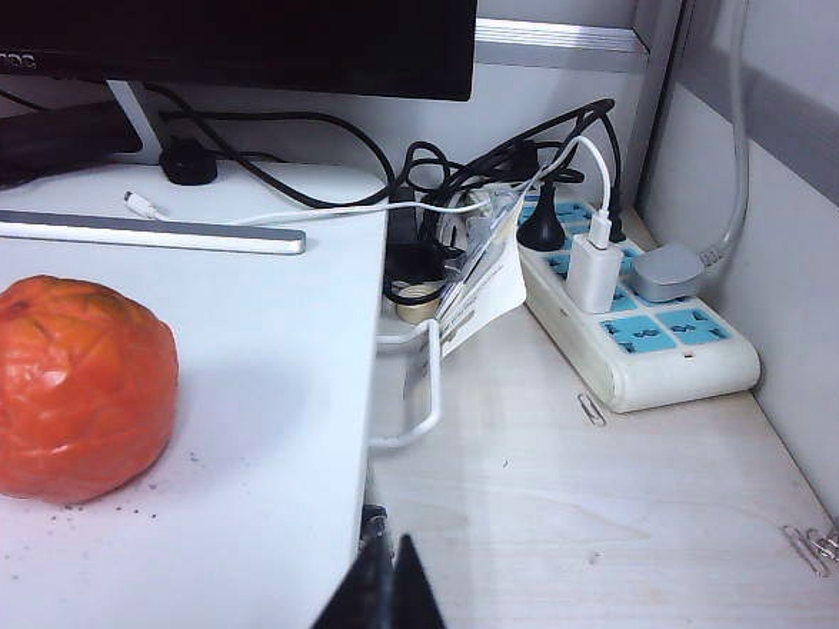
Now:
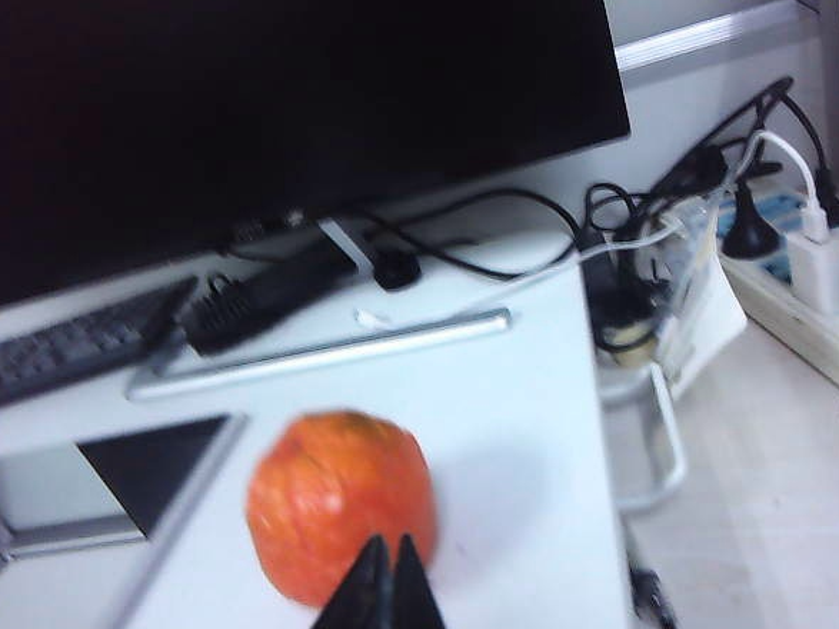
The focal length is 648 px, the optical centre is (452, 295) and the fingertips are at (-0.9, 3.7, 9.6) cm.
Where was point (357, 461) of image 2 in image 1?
[96, 340]
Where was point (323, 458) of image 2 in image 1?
[54, 327]
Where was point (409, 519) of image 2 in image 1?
[145, 414]
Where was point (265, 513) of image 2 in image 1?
out of view
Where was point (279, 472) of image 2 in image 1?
out of view
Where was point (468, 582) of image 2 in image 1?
[194, 491]
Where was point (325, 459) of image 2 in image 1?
[55, 329]
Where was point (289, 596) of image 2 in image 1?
out of view
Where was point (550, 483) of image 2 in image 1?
[309, 409]
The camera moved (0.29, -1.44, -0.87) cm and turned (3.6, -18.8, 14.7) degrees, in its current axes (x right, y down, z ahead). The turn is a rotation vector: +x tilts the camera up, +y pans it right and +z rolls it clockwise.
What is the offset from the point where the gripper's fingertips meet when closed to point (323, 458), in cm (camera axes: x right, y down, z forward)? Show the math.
Match in image 1: (54, 327)
Lens distortion: small
Corrected for the turn = (54, 327) rotated by (-3.6, 18.8, -14.7) degrees = (324, 425)
Disparity in y = 425 - 458 = -33 px
Pixels from centre = 425 - 295 = 130 px
Depth = (focal length × move down - pixels from centre × move ahead) / disparity = (648 × (-1.44) - 130 × (-0.87)) / (-33) = (-933.12 - (-113.1)) / (-33) = -820.02 / (-33) = 24.8 cm
Right of the camera = (x - centre x) × depth / focal length = (323 - 452) × 24.8 / 648 = -4.9 cm
Down from the camera = (y - centre y) × depth / focal length = (458 - 295) × 24.8 / 648 = 6.2 cm
Offset = (right, down, depth) - fingertips = (-4.9, 6.2, 24.8) - (-0.9, 3.7, 9.6) = (-4.0, 2.5, 15.2) cm
Is that point where the fingertips would close? no
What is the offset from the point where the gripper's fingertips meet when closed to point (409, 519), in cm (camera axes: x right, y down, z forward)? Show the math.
Match in image 1: (145, 414)
Lens distortion: small
Corrected for the turn = (145, 414) rotated by (-3.6, 18.8, -14.7) degrees = (414, 488)
Disparity in y = 488 - 519 = -31 px
Pixels from centre = 488 - 295 = 193 px
Depth = (focal length × move down - pixels from centre × move ahead) / disparity = (648 × (-1.44) - 193 × (-0.87)) / (-31) = (-933.12 - (-167.91)) / (-31) = -765.21 / (-31) = 24.7 cm
Right of the camera = (x - centre x) × depth / focal length = (409 - 452) × 24.7 / 648 = -1.6 cm
Down from the camera = (y - centre y) × depth / focal length = (519 - 295) × 24.7 / 648 = 8.5 cm
Offset = (right, down, depth) - fingertips = (-1.6, 8.5, 24.7) - (-0.9, 3.7, 9.6) = (-0.7, 4.8, 15.1) cm
Is that point where the fingertips would close? no
